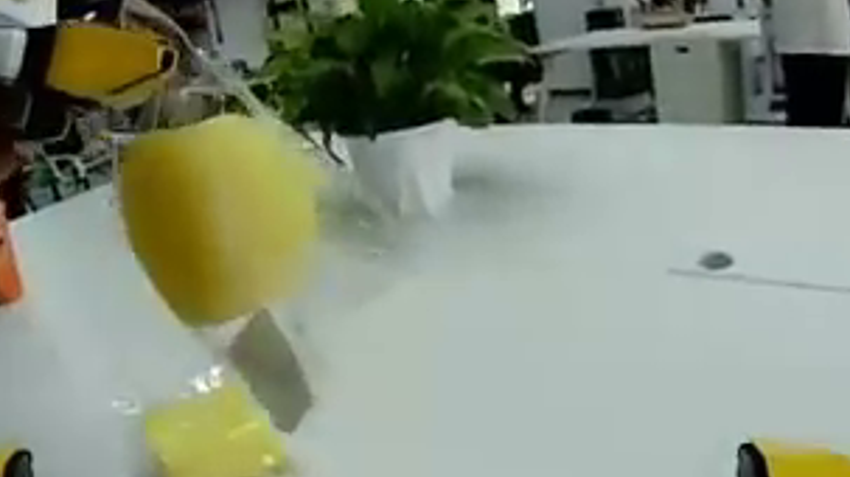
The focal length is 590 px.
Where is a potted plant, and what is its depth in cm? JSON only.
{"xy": [402, 68], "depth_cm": 74.6}
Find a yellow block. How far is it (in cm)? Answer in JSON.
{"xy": [217, 444], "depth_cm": 36.5}
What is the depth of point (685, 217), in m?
0.64
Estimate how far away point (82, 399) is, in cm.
50.4
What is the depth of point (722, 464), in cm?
28.9
